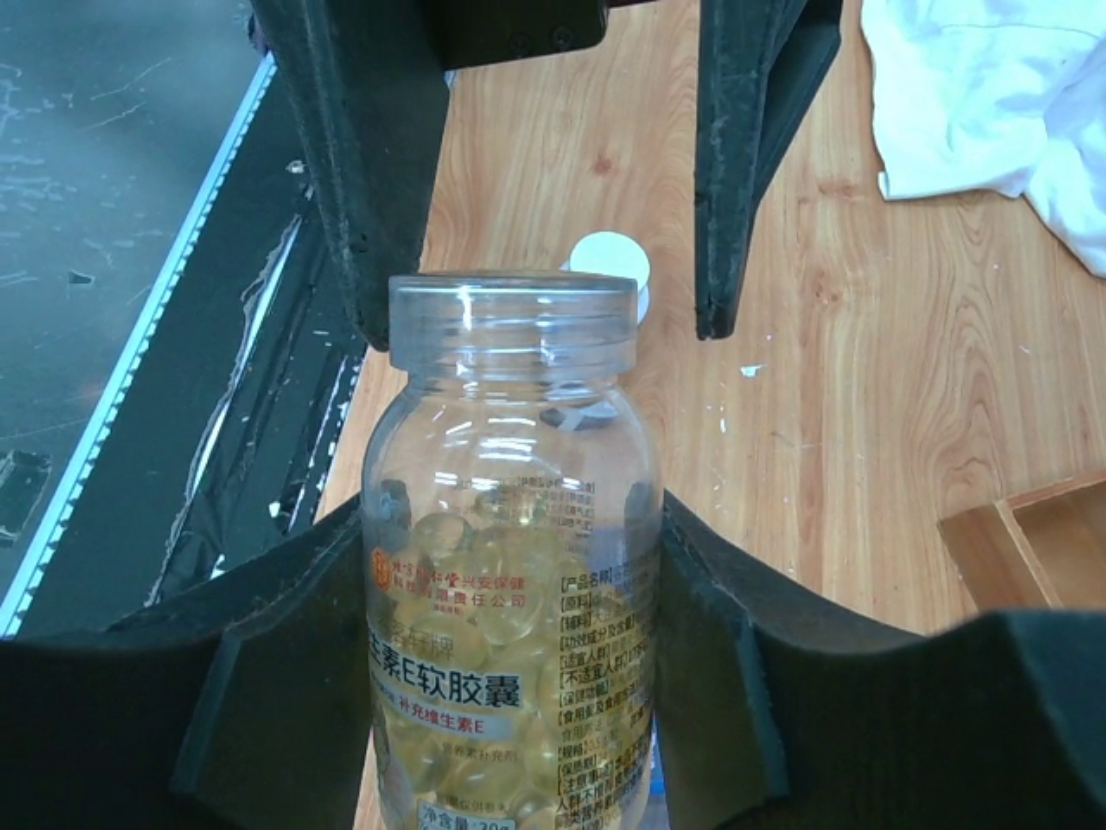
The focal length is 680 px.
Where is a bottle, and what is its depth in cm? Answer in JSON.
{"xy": [512, 510], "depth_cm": 9.0}
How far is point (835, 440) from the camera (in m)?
0.396
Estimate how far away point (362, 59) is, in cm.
11.3
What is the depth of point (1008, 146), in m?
0.472
